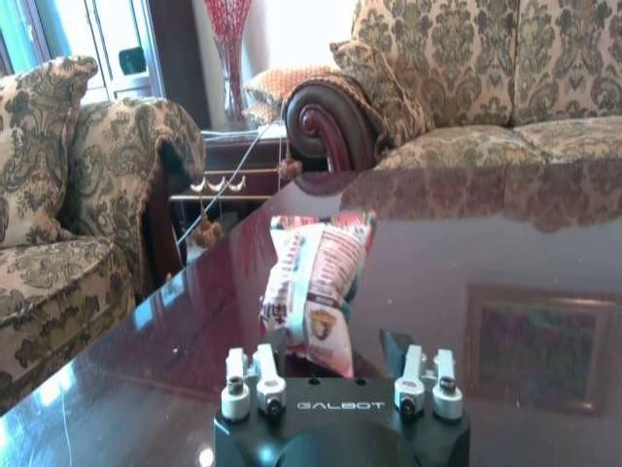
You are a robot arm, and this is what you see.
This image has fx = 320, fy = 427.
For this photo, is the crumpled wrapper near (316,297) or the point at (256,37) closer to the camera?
crumpled wrapper near (316,297)
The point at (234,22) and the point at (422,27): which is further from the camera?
point at (234,22)
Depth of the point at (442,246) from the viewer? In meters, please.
0.37
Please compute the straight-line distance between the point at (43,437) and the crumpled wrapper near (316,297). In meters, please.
0.19
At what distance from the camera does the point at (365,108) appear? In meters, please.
1.11
